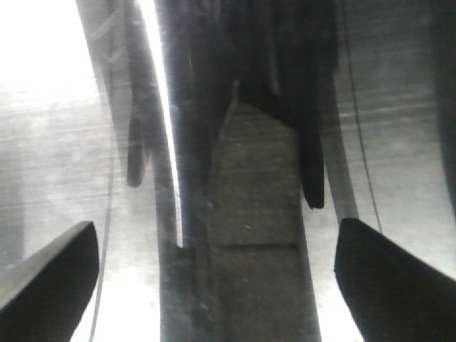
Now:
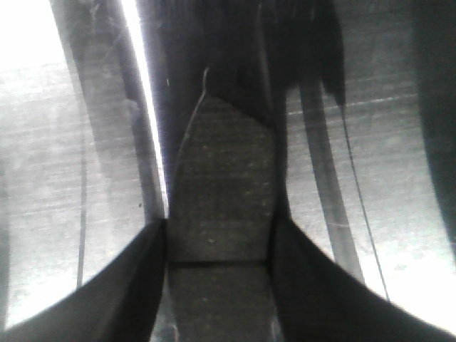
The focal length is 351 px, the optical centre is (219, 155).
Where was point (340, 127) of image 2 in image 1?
[352, 132]
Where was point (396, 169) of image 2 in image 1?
[403, 170]
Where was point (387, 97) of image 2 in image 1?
[394, 106]
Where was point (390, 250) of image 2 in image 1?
hidden
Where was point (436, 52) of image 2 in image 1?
[438, 67]
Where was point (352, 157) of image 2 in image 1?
[363, 159]
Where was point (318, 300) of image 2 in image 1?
on the gripper
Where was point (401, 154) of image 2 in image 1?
[408, 158]
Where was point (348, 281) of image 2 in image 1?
on the gripper
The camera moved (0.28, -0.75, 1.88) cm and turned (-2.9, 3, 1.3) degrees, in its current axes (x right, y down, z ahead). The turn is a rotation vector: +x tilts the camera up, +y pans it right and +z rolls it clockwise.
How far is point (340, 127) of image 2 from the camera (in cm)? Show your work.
In image 1: (352, 132)
Lens distortion: small
With the camera's turn undone = (352, 132) rotated by (2.9, -3, -1.3) degrees = (331, 112)
Disparity in y = 112 - 127 = -15 px
Pixels from centre = 112 - 155 = -43 px
Depth = (focal length · move down - pixels from centre · move ahead) / disparity = (351 · (-0.75) - (-43) · 1.88) / (-15) = (-263.25 - (-80.84)) / (-15) = -182.41 / (-15) = 12.2 cm
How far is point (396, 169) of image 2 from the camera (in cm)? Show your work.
In image 1: (403, 170)
Lens distortion: small
With the camera's turn undone = (403, 170) rotated by (2.9, -3, -1.3) degrees = (380, 148)
Disparity in y = 148 - 169 = -21 px
Pixels from centre = 148 - 155 = -7 px
Depth = (focal length · move down - pixels from centre · move ahead) / disparity = (351 · (-0.75) - (-7) · 1.88) / (-21) = (-263.25 - (-13.16)) / (-21) = -250.09 / (-21) = 11.9 cm
